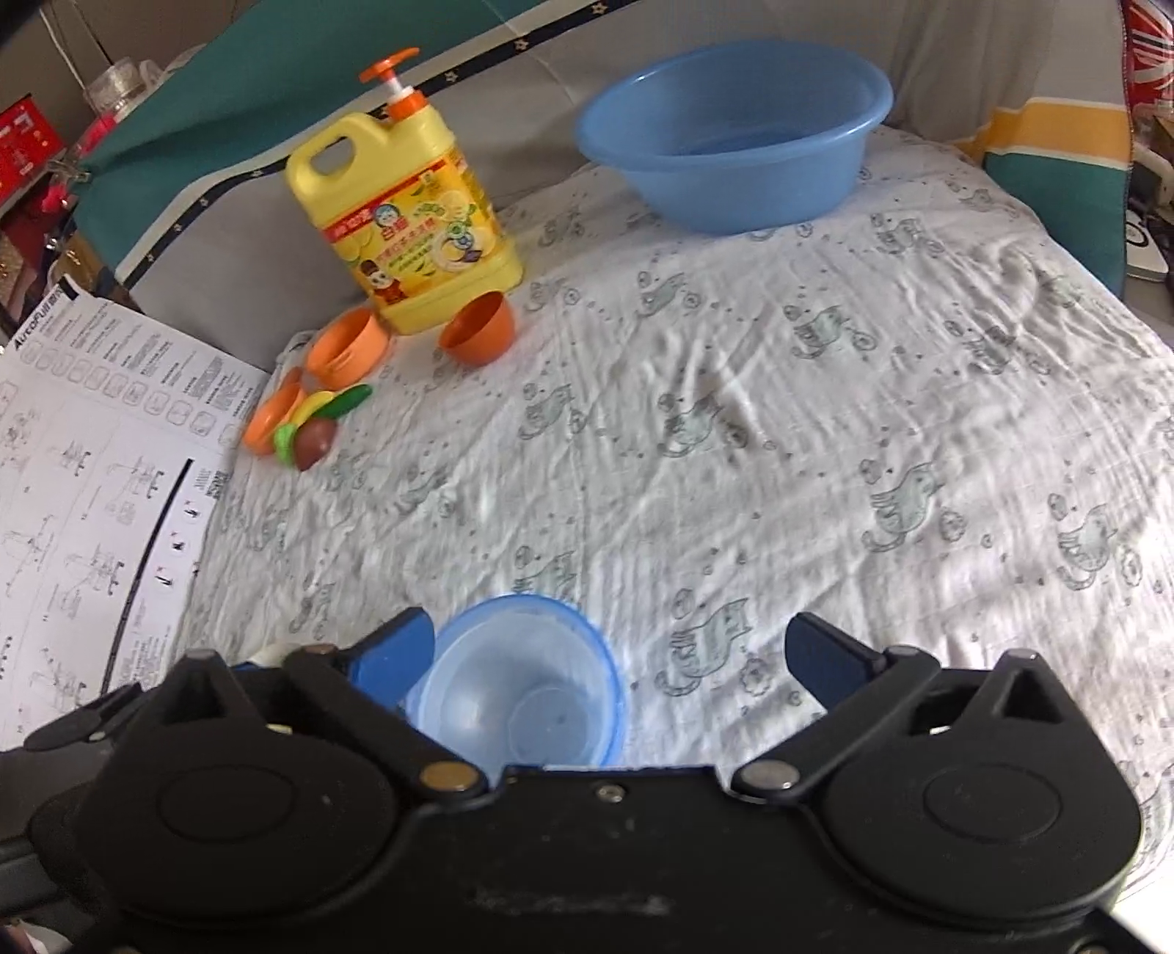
Measured across, the small dark orange bowl at <478, 336> comes to 6.0 cm.
Measured from the camera, the small dark orange bowl at <478, 336> is 38.9 cm away.
Taking depth into account, the yellow detergent jug at <405, 213> and the small dark orange bowl at <478, 336> are 14.7 cm apart.
